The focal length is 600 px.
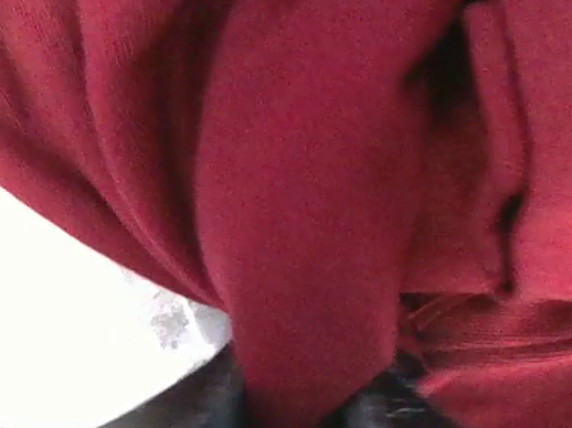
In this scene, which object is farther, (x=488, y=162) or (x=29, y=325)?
(x=29, y=325)

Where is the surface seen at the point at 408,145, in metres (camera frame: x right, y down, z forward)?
(0.023, -0.013, 0.111)

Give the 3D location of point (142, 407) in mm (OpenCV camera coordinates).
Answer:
(-21, 29, 89)

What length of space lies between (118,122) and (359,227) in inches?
1.90

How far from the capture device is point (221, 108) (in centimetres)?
10.9

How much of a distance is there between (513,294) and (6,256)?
10.8 cm

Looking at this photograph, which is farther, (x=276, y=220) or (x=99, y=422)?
(x=99, y=422)

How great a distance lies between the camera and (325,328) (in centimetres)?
10.3

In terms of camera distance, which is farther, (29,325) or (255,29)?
(29,325)

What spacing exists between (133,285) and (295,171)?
0.056 meters

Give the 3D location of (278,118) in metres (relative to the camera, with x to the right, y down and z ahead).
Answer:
(-0.001, -0.016, 0.105)

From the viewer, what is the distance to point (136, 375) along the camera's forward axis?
14.9cm

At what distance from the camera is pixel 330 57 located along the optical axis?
0.333ft

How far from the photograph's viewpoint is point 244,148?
0.107 metres

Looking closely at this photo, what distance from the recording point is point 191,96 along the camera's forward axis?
0.115 meters

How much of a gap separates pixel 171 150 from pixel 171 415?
5.4 cm

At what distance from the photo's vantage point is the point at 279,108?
0.343 ft

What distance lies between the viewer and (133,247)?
0.435 ft

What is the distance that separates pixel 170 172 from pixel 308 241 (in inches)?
1.36

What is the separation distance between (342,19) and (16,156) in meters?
0.068

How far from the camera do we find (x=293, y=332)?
0.104 m
